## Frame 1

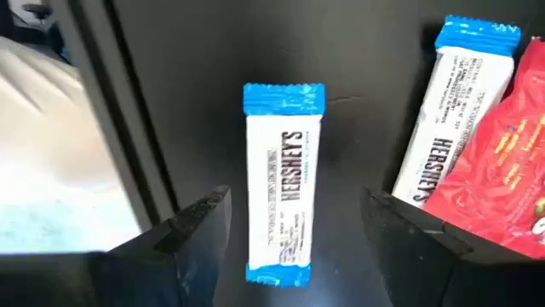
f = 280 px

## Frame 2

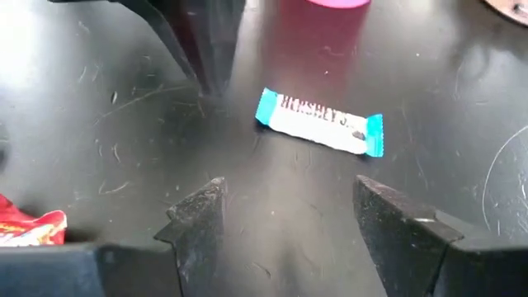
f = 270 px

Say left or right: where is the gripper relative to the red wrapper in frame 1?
left
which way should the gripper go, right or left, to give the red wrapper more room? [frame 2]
right
